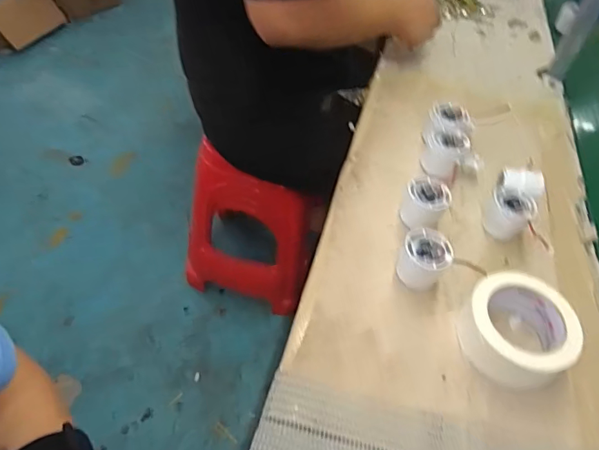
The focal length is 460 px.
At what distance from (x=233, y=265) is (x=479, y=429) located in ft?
2.85

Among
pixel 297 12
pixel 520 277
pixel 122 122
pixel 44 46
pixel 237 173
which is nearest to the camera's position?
pixel 520 277

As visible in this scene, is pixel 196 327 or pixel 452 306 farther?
pixel 196 327

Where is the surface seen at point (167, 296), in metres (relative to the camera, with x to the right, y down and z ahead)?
(-0.381, 0.206, 1.353)

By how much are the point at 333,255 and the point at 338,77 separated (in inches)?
18.46

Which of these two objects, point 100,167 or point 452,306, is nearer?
point 452,306

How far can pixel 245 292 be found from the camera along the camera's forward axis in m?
1.24

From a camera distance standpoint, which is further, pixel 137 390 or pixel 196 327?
pixel 196 327

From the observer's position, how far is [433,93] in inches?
30.73

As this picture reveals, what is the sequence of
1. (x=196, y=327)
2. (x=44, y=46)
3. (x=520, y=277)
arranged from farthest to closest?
(x=44, y=46), (x=196, y=327), (x=520, y=277)

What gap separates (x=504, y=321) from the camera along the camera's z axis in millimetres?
515

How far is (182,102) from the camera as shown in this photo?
194.4cm

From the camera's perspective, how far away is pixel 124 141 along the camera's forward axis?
1800 millimetres

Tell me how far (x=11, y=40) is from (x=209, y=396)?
193.2 cm

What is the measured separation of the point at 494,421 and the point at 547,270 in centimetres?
21.3

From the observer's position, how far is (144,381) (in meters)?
1.17

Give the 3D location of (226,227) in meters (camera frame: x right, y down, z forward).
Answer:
(-0.214, 0.008, 1.372)

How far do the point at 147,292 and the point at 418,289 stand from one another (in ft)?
3.35

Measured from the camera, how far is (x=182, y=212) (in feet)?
4.97

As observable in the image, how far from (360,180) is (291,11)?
0.24 meters

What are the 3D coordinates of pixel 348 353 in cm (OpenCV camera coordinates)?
(5.0, 13.0, 46.4)

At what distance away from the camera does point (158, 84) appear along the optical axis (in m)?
2.04

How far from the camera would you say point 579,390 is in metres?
0.45
